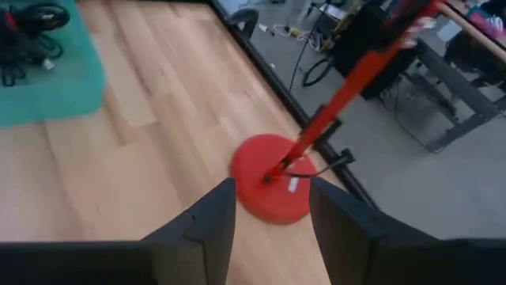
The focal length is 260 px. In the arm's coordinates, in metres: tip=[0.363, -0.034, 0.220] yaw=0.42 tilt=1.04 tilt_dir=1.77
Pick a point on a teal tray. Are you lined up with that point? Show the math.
Teal tray: at (58, 93)
Going straight down, the gripper lands at: (184, 278)
Offset right in the picture ≈ -0.185 m
Offset up in the picture ≈ 0.175 m
Picture right, in the arm's axes = (cos(yaw), sin(yaw)) = (cos(0.42), sin(0.42)) = (0.913, 0.408)
Picture up, in the arm's axes = (-sin(yaw), cos(yaw)) = (-0.408, 0.913)
Move = offset right × picture right + offset up × picture up = -0.185 × (0.913, 0.408) + 0.175 × (-0.408, 0.913) = (-0.240, 0.084) m
Goal = tip + move = (0.363, -0.034) + (-0.240, 0.084) = (0.123, 0.050) m
Length of the move = √((-0.240)² + 0.084²) = 0.254 m
Lined up (within 0.02 m)? 0.254 ≥ 0.02, so no
